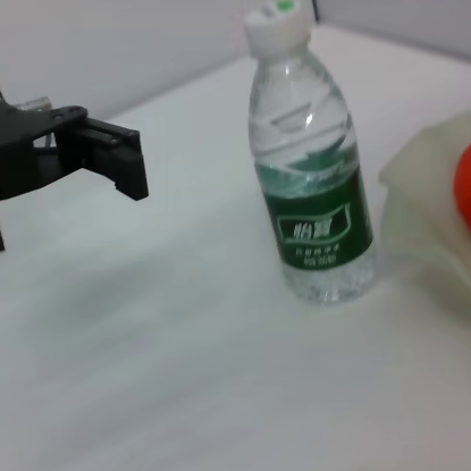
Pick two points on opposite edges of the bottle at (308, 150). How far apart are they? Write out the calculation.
True span ≈ 5.7 cm
Endpoints: (256, 164), (355, 139)
Span in pixels = √((355 - 256)² + (164 - 139)²) = 102 px
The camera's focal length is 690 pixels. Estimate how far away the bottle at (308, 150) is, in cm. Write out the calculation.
Distance from the camera = focal length · true span / span in pixels = 690 · 5.7 / 102 = 38.6 cm
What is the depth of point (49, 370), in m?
0.477
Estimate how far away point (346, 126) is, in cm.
38.9
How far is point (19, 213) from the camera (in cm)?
71.7
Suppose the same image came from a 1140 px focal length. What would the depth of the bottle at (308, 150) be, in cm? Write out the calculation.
Distance from the camera = focal length · true span / span in pixels = 1140 · 5.7 / 102 = 63.7 cm
